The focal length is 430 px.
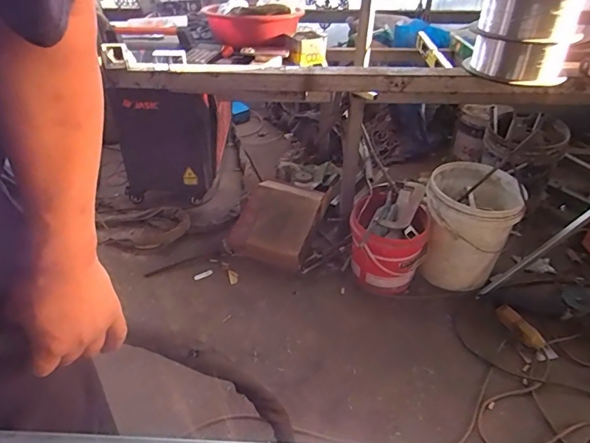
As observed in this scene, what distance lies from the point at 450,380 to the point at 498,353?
175mm

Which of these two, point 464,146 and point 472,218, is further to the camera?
point 464,146

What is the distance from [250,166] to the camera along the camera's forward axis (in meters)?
2.030

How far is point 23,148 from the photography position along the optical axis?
1.180ft

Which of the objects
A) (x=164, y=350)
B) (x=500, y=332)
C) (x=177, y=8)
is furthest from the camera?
(x=177, y=8)

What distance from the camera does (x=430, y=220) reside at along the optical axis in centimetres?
141.4

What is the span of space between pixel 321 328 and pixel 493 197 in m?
0.725

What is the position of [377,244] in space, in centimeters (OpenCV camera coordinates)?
(25.6, 7.0, 134.5)

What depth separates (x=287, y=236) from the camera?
1.505 m

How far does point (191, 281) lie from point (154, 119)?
2.457 feet

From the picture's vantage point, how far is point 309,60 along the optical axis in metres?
1.477

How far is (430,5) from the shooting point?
2.328m

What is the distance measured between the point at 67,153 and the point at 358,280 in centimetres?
121.0

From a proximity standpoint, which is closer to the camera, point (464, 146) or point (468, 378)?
point (468, 378)

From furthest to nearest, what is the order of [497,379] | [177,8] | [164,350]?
[177,8] > [497,379] > [164,350]

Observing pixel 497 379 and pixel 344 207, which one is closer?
pixel 497 379

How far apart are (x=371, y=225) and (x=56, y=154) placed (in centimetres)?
109.0

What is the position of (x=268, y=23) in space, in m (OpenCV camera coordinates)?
(-0.088, -0.651, 1.418)

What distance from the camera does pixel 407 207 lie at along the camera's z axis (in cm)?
147.0

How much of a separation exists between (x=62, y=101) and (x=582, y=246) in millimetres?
1738

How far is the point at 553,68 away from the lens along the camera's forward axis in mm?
1110

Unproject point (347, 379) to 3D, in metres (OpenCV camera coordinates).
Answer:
(0.149, 0.448, 1.224)

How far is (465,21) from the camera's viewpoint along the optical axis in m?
2.187
